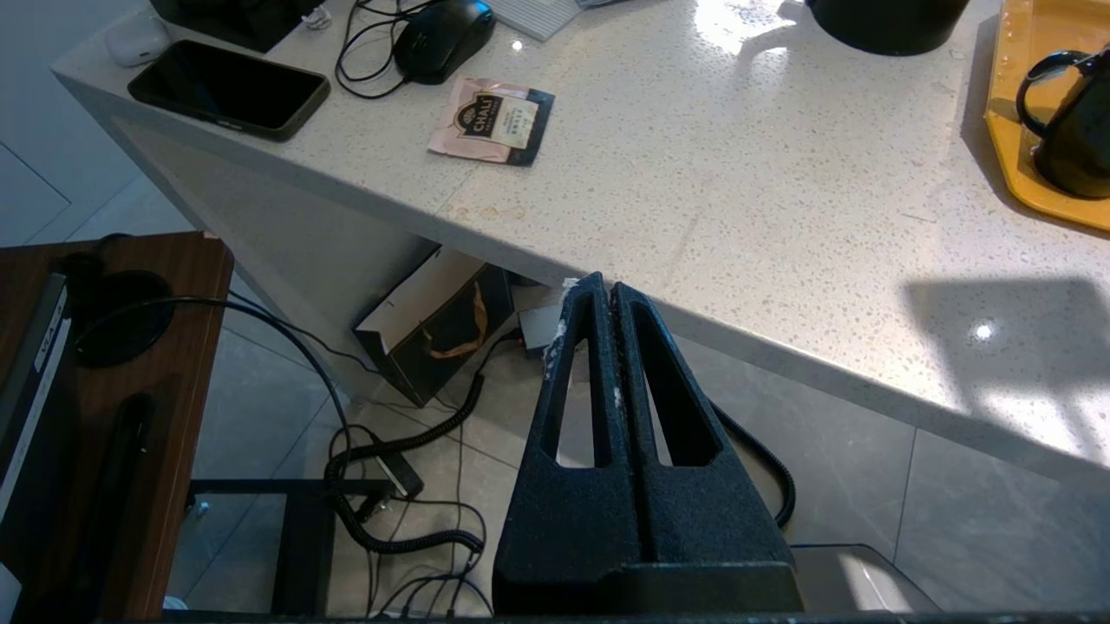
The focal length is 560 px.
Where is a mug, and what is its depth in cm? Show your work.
Position in the image: (1073, 150)
Opposite edges: (1063, 50), (1063, 190)
Size in pixels = 190 − 50 = 140 px
True size ≈ 10.3 cm
Distance from the camera = focal length × true size / size in pixels = 560 × 10.3 / 140 = 41.2 cm
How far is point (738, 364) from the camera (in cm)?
125.8
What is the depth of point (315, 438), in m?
1.210
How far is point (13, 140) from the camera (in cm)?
131.1
